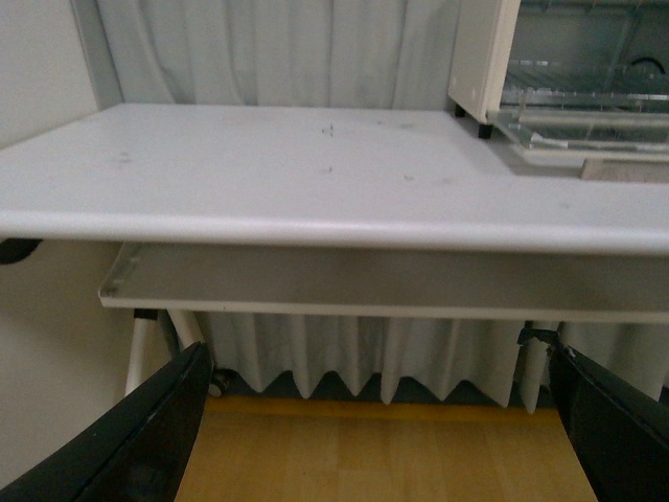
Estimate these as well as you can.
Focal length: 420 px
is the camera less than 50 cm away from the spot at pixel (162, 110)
No
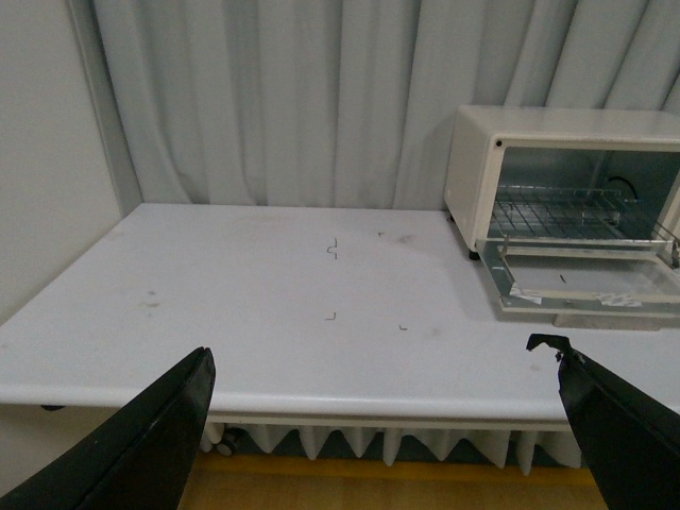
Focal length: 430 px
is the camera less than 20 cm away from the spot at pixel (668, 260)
No
